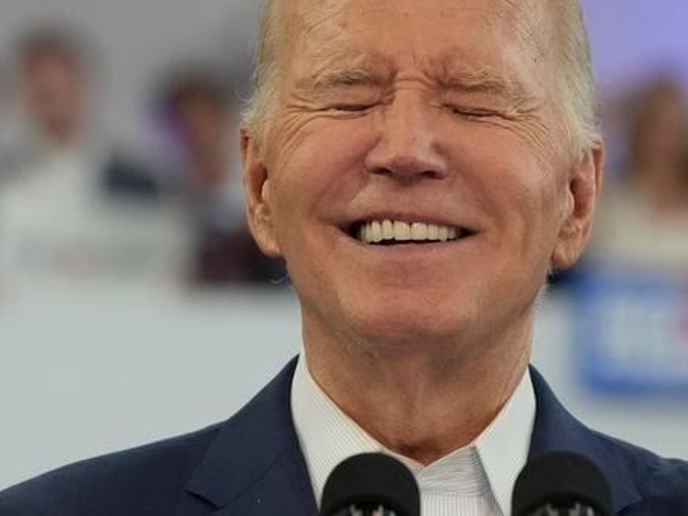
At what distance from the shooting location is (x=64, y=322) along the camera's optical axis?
10896 millimetres

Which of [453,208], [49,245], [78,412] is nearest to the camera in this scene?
[453,208]

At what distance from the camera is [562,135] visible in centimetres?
430

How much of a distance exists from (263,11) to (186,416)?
20.9 ft

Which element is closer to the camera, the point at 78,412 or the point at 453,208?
the point at 453,208

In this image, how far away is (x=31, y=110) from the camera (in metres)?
13.7

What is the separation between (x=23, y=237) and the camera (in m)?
12.8

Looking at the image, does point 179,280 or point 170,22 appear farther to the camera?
point 170,22

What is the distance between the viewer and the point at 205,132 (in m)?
14.0

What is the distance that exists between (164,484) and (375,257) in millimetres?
354

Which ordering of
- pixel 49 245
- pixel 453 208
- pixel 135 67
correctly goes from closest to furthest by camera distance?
pixel 453 208 → pixel 49 245 → pixel 135 67

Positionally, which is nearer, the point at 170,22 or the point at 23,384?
the point at 23,384

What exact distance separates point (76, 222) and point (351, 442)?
8.53m

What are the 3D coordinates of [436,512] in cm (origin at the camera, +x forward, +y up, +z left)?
(426, -25, -9)

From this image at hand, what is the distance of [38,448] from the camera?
1071 cm

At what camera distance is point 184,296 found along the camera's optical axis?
11493mm

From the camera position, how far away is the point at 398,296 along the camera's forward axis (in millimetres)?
4011

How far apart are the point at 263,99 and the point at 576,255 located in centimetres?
38

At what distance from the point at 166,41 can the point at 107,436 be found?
955 cm

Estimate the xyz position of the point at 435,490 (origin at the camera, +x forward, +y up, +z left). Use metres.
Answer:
(4.29, -0.23, -0.09)

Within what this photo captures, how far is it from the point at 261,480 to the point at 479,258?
0.32 meters

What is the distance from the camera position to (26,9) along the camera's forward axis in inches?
794

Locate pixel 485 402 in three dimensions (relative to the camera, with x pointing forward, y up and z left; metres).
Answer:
(4.34, -0.14, -0.14)
